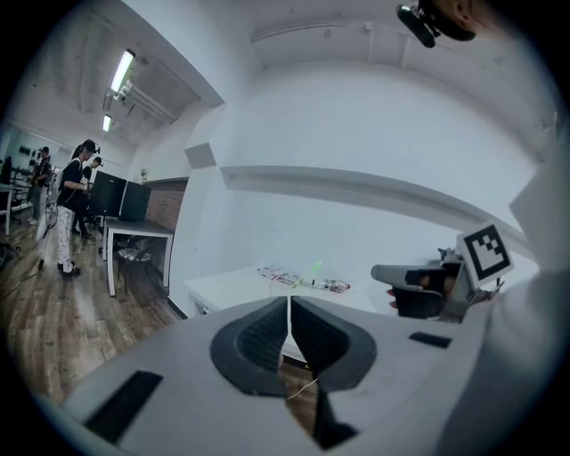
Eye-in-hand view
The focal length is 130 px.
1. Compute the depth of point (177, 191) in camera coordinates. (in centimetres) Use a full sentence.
From where the picture was taken, point (177, 191) is about 155.1 cm away.
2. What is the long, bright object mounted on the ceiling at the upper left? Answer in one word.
Light
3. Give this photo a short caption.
Gripper's view of a white-walled workspace
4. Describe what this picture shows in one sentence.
A fisheye view past a gripper's dark jaws shows a white table with some small colourful items against a white wall, a second device with a black-and-white square marker on the right, and people standing near desks on a wood-look floor at the left.
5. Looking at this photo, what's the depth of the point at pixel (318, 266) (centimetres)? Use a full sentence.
The camera is separated from the point at pixel (318, 266) by 86.6 cm.
